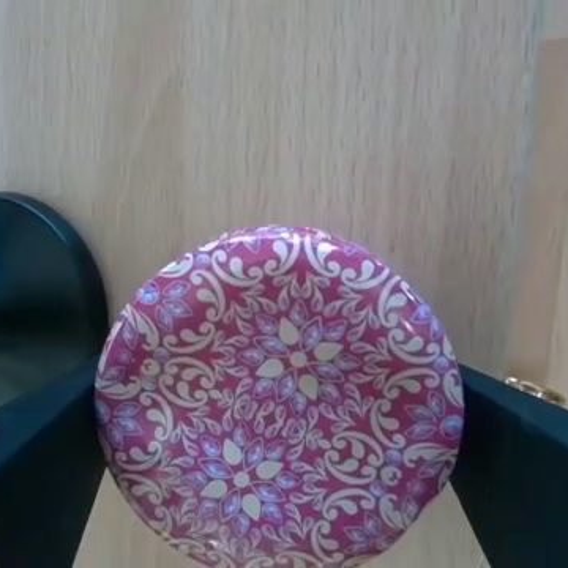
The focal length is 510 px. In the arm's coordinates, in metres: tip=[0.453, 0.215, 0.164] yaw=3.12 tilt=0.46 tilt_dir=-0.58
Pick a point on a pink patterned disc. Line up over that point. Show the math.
Pink patterned disc: at (276, 393)
Spot straight below the gripper: (269, 378)
Gap right in the picture ≈ 0.008 m
Gap up in the picture ≈ 0.004 m
Picture right, in the arm's axes = (cos(yaw), sin(yaw)) = (cos(3.12), sin(3.12)) = (-1.000, 0.022)
Picture up, in the arm's axes = (-sin(yaw), cos(yaw)) = (-0.022, -1.000)
Move = gap right × picture right + gap up × picture up = 0.008 × (-1.000, 0.022) + 0.004 × (-0.022, -1.000) = (-0.008, -0.004) m
Target = tip + move = (0.453, 0.215) + (-0.008, -0.004) = (0.445, 0.211) m
Distance to move = √((-0.008)² + (-0.004)²) = 0.009 m
Lined up already (within 0.02 m)? 0.009 < 0.02, so yes
